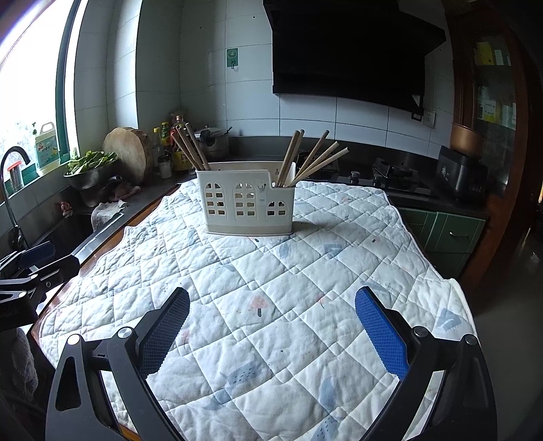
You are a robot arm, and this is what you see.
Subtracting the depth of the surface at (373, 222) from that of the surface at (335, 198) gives 4.8in.
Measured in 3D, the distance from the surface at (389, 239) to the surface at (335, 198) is 9.0in.
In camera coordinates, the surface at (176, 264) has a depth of 14.3in.
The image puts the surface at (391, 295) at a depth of 11.3in.
